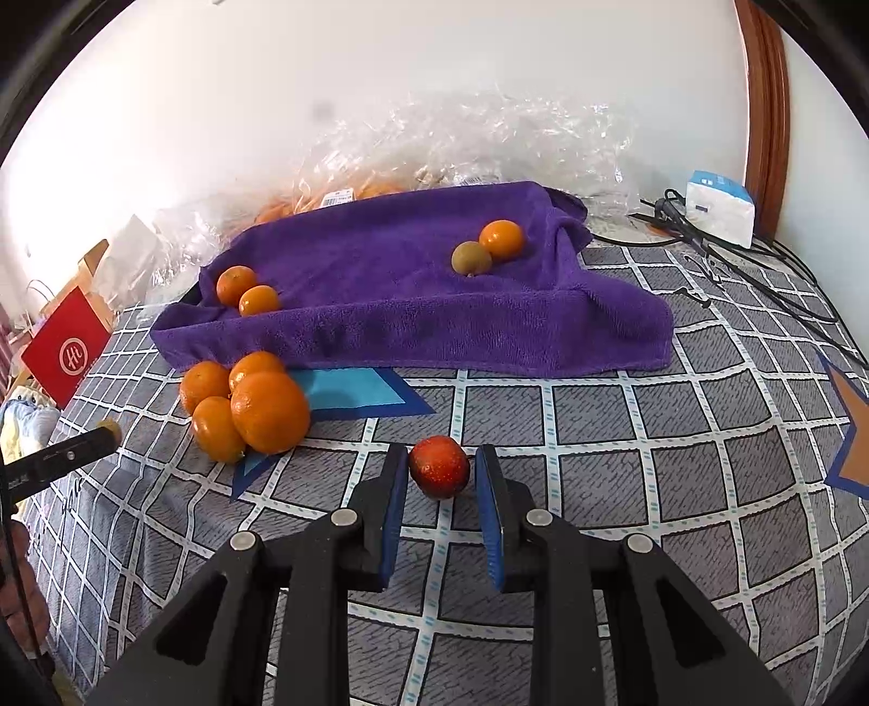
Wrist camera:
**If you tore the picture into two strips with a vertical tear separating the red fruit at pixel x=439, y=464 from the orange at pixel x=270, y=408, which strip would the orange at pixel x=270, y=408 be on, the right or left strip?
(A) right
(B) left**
(B)

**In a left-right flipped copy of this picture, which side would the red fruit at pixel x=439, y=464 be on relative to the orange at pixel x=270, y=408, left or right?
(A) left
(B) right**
(A)

